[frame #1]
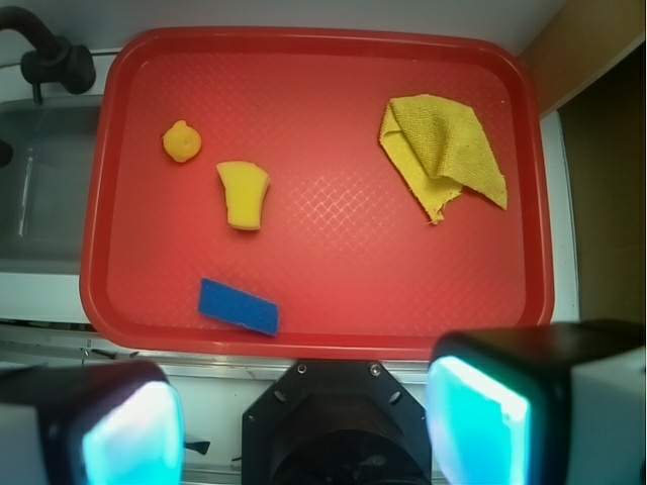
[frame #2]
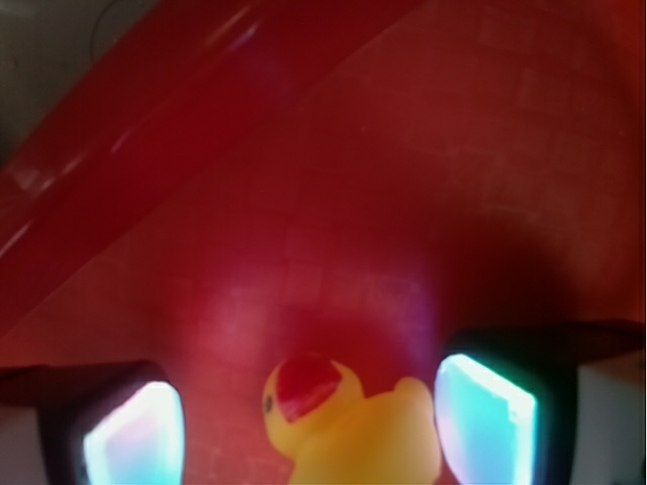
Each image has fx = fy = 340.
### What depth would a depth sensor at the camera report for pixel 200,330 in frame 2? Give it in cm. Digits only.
8.7

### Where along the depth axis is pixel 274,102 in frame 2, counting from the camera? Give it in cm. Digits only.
7.7

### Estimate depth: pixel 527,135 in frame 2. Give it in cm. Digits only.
7.4

